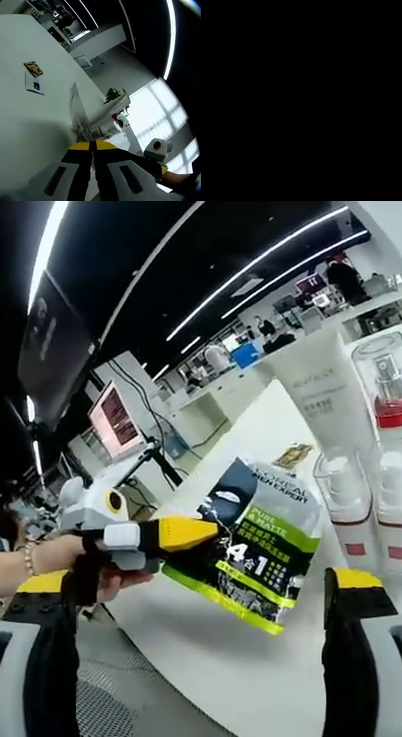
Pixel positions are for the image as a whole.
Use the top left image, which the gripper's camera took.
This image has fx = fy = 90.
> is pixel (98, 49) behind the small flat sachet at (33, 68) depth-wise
Yes
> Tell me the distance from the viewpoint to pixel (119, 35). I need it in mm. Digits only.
2501
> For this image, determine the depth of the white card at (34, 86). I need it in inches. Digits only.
7.3
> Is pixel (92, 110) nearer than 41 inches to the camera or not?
Yes
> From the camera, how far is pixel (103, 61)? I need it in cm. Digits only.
346.8
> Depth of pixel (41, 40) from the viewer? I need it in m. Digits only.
0.360
